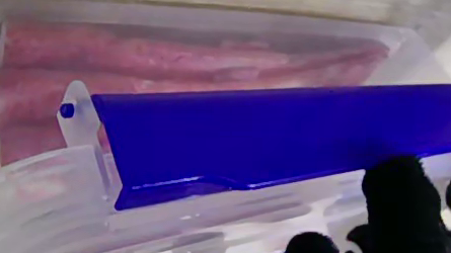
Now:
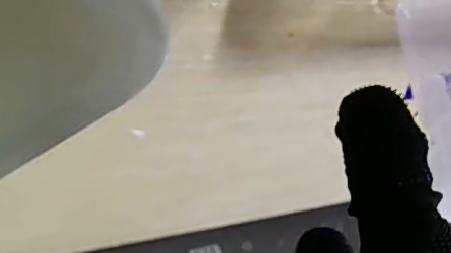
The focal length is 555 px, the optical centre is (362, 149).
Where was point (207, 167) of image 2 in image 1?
out of view
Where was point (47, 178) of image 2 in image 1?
out of view
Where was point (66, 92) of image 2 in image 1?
out of view
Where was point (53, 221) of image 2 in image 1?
out of view
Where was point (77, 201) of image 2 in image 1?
out of view
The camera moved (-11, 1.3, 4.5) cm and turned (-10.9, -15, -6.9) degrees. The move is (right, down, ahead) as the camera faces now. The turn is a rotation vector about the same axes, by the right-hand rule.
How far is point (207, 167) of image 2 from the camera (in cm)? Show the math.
Match in image 1: out of view, so can't triangulate
Depth: about 31.1 cm
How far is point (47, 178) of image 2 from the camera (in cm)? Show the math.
Match in image 1: out of view, so can't triangulate
Depth: about 26.2 cm
